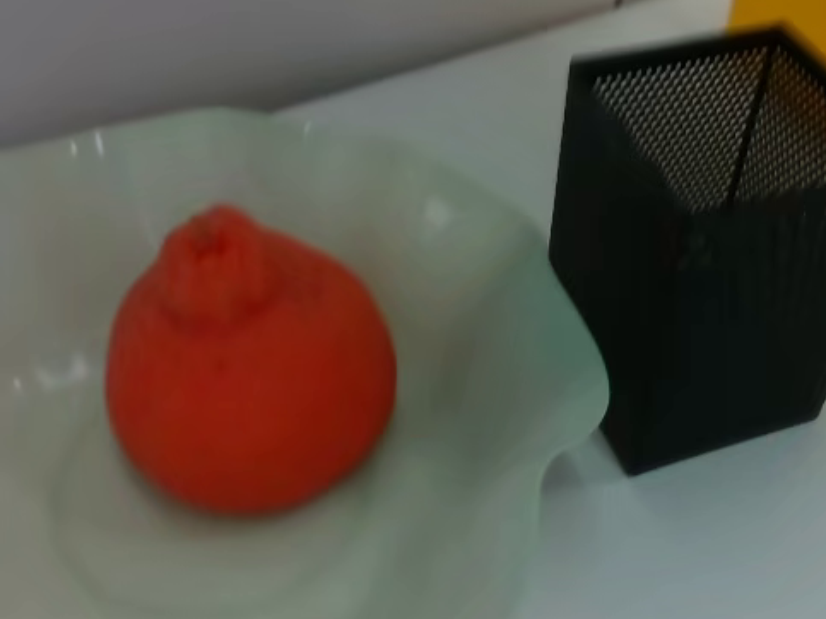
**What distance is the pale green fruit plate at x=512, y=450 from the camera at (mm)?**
284 mm

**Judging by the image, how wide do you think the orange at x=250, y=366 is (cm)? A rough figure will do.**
8 cm

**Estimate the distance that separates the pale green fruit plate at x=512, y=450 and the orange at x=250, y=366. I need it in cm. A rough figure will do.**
7 cm

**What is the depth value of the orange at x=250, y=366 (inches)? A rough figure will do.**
11 in

